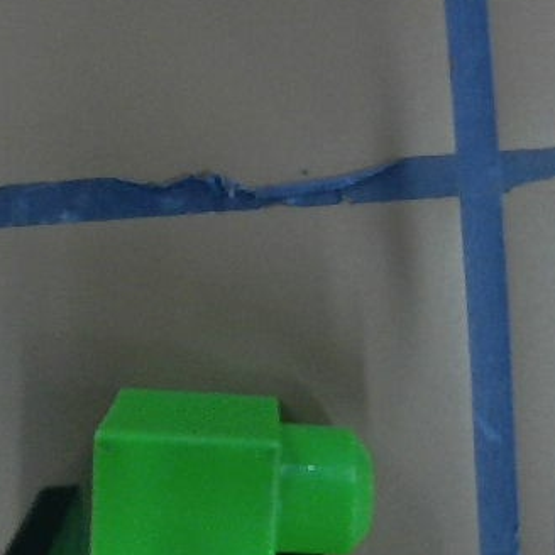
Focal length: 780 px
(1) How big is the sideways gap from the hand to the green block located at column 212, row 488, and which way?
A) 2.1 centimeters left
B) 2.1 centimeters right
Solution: A
